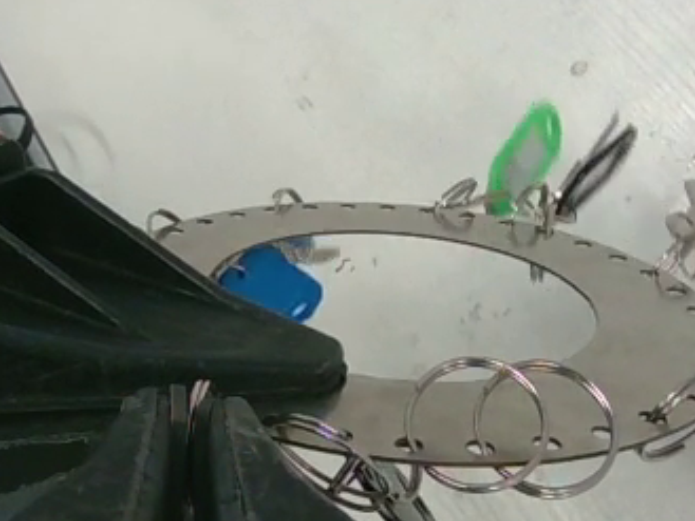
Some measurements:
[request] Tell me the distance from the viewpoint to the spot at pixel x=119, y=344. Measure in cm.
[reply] 15.7 cm.
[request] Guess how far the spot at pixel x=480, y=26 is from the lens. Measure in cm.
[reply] 41.8 cm.
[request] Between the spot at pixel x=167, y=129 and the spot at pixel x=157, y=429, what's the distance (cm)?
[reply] 38.6 cm.
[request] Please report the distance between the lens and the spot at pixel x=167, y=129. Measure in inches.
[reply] 19.0 in.
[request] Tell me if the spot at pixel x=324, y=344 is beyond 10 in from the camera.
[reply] No.
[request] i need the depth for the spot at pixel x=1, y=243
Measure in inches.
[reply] 6.6 in.
